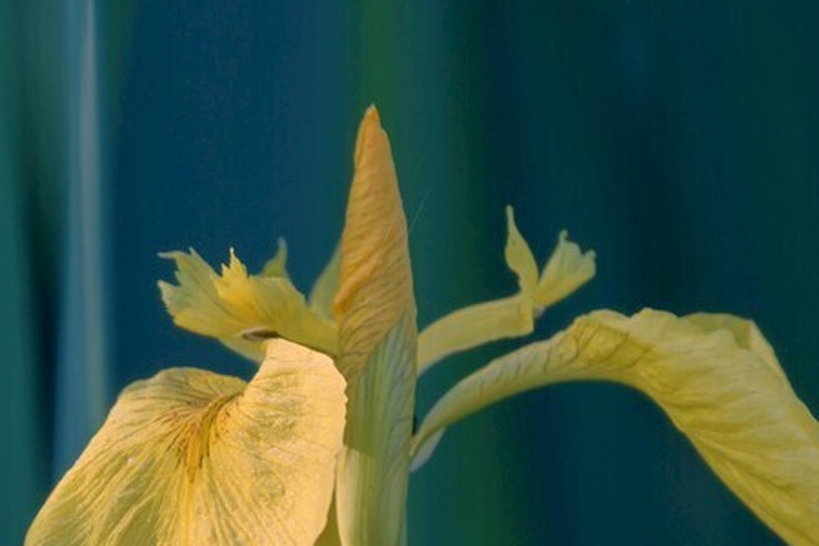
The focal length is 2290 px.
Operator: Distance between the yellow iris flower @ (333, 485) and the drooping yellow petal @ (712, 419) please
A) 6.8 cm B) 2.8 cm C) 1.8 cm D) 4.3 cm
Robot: D
